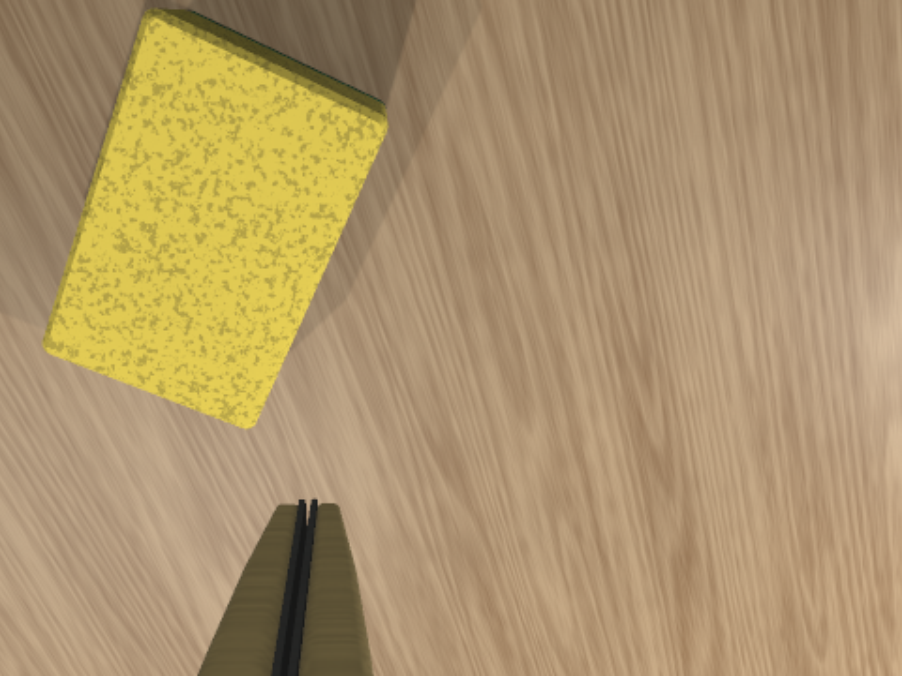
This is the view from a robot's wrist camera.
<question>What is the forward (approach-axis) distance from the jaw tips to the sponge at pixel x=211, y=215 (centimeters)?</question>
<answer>approx. 10.9 cm</answer>
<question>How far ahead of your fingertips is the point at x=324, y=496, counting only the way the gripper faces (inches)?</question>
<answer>approx. 6.0 in</answer>
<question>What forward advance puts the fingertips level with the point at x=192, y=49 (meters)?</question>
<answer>approx. 0.109 m</answer>
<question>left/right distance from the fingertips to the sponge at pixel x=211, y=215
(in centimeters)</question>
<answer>left by 3.4 cm</answer>
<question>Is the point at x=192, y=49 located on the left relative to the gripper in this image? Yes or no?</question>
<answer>yes</answer>
